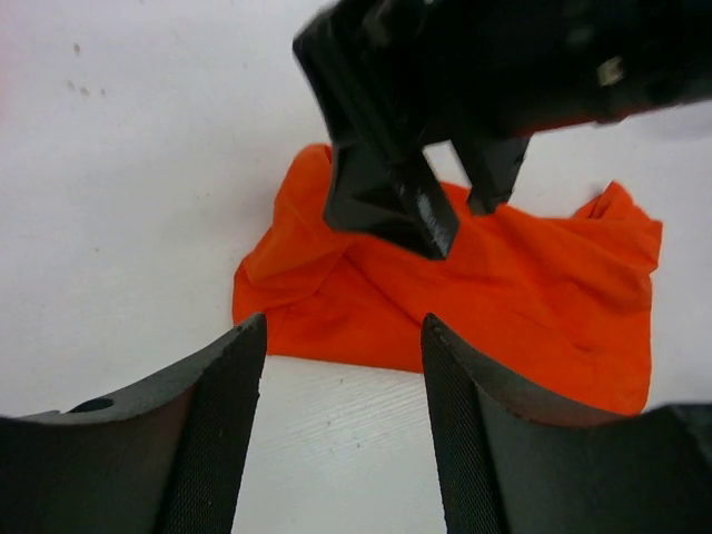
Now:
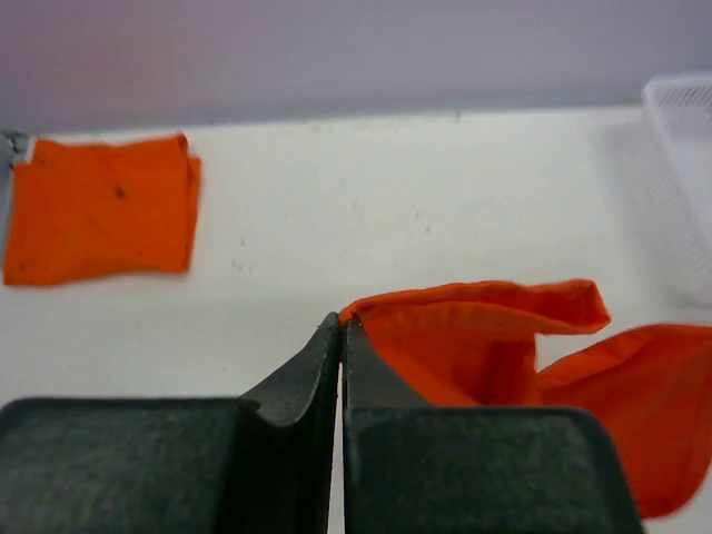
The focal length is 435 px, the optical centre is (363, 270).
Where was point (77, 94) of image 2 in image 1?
out of view
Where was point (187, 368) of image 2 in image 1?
[33, 259]
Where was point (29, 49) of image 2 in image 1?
out of view
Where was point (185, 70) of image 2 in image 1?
out of view
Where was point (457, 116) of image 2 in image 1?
out of view
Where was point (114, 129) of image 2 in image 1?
out of view
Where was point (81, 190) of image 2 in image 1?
out of view
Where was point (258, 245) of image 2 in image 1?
[105, 52]
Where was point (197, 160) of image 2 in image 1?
out of view
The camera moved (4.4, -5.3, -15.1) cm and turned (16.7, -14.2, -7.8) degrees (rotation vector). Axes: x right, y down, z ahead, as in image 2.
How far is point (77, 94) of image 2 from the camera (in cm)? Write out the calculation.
In image 1: out of view, so can't triangulate
Depth by eye ~ 60.5 cm
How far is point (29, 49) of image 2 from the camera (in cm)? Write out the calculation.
In image 1: out of view, so can't triangulate
Depth by eye ~ 53.8 cm
